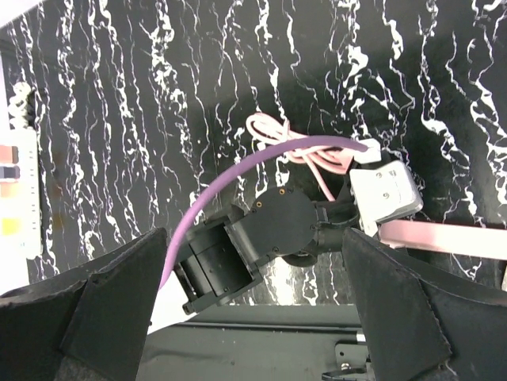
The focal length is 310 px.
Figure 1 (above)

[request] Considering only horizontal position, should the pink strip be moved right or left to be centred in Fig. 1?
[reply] Left.
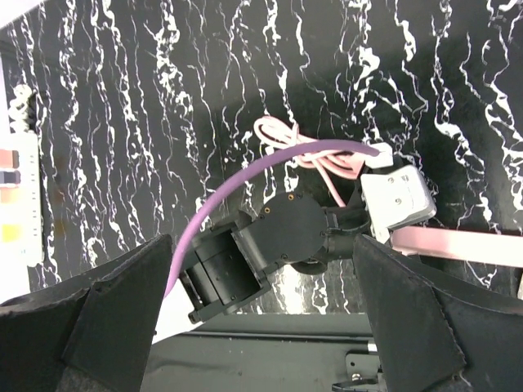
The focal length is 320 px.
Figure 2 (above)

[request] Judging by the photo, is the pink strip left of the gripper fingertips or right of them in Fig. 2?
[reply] Right.
